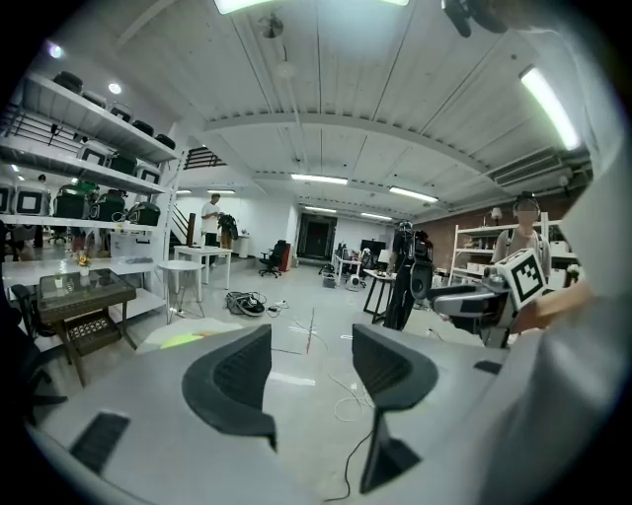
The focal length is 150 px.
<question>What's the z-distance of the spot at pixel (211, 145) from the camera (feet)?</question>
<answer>roughly 7.1 ft</answer>
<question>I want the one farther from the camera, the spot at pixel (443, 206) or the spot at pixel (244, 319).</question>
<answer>the spot at pixel (443, 206)</answer>
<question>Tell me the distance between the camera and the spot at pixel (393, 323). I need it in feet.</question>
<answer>roughly 6.0 ft</answer>
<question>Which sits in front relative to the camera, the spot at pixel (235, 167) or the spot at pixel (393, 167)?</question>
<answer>the spot at pixel (393, 167)</answer>
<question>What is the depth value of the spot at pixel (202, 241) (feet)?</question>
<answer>roughly 7.6 ft</answer>
